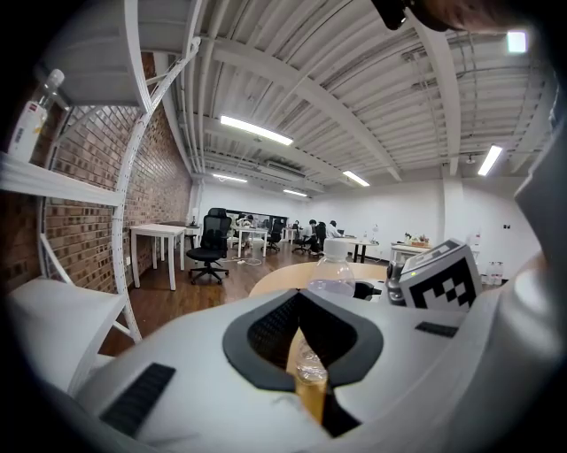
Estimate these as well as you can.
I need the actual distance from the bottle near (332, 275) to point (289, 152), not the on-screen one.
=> 10.7 ft
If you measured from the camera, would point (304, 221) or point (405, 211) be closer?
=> point (405, 211)
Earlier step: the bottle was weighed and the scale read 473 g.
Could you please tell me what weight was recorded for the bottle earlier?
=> It was 473 g.
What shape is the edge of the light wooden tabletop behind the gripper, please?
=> Curved and rounded.
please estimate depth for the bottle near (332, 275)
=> 0.5 ft
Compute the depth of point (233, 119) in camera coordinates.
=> 4.6 ft
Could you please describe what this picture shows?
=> This is a wide-angle view from a gripper holding a clear plastic bottle in a bright office-like room with a brick wall, white shelving, desks, office chairs and a few people in the background.
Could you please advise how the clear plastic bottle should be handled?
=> Please grip it gently but steadily, as thin plastic can easily be squeezed out of shape.
